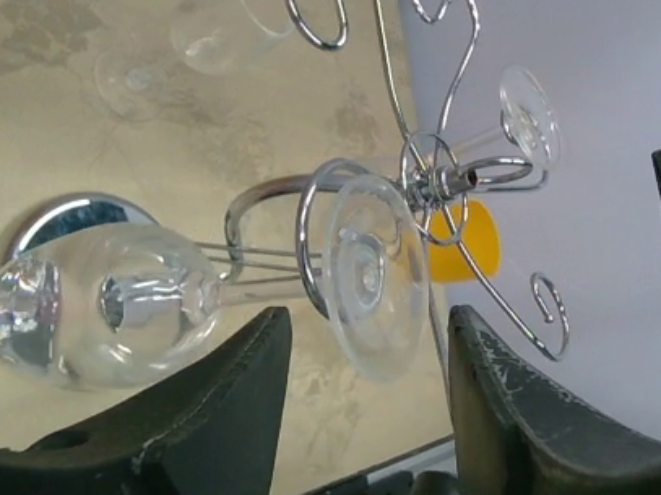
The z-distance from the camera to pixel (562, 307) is 80.3 centimeters.
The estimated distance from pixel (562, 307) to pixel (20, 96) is 64.6 centimeters.
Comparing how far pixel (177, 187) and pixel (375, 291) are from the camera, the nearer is pixel (375, 291).
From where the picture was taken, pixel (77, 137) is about 52.6 centimeters away.
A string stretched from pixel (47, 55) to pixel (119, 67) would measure 6.1 centimeters.
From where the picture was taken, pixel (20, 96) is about 49.8 centimeters away.
